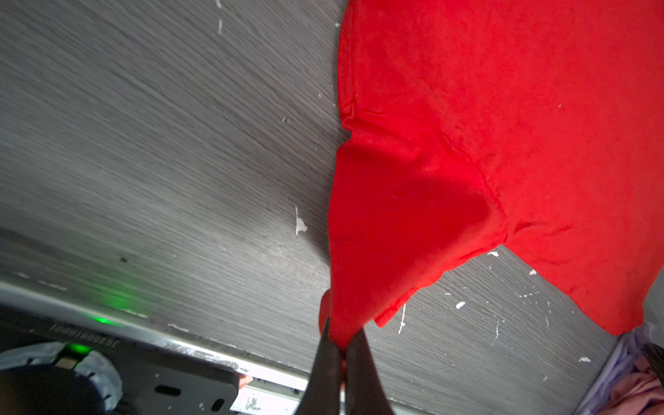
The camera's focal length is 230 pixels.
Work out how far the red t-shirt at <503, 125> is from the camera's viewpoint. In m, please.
0.208 m, roughly.
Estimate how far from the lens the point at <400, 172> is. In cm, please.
17.8 cm or so.
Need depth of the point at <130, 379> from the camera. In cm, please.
Around 14.5 cm.
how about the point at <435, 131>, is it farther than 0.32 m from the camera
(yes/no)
No
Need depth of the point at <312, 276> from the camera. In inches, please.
The camera is 7.1 in from the point at <312, 276>.
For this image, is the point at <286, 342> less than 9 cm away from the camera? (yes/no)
No
